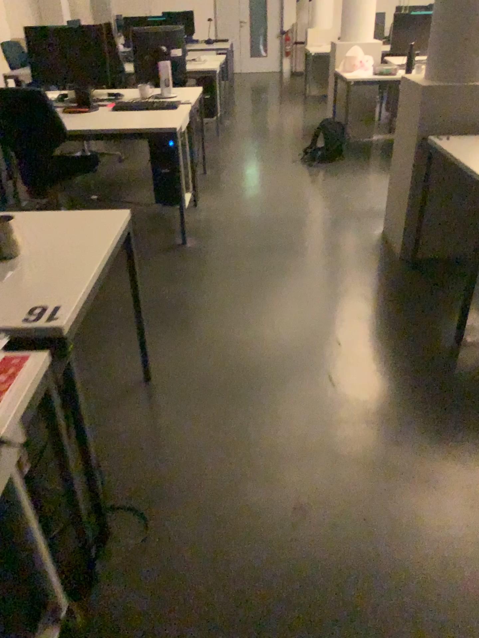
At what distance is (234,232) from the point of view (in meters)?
3.65

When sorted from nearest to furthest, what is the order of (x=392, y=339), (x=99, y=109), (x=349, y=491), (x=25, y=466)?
(x=25, y=466) → (x=349, y=491) → (x=392, y=339) → (x=99, y=109)

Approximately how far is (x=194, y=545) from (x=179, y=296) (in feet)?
5.01

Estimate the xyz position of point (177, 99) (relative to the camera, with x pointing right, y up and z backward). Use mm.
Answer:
(-431, 1496, -3750)

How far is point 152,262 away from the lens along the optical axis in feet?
10.7

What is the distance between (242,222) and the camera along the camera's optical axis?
381 cm

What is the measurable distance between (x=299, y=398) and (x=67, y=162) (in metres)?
2.31

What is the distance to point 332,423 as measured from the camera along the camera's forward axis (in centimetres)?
198

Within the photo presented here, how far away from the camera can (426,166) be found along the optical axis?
2.97 meters

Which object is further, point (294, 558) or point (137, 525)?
point (137, 525)

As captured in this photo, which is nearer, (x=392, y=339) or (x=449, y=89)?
(x=392, y=339)

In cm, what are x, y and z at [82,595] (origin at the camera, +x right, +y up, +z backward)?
(-42, -75, -142)

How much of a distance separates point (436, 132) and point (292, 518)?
7.21 feet

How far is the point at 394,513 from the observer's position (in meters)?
1.62

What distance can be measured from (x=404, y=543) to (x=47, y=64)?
3.50 metres

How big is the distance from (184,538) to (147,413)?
581mm

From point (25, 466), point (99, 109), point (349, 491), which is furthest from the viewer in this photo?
point (99, 109)

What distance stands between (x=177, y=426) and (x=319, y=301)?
44.7 inches

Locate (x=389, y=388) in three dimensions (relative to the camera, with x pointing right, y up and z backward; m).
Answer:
(0.61, -0.31, -2.14)

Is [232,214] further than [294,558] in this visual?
Yes

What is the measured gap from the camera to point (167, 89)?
397 cm

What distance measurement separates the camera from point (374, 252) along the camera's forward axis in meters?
3.32

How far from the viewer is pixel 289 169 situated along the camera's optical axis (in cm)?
489
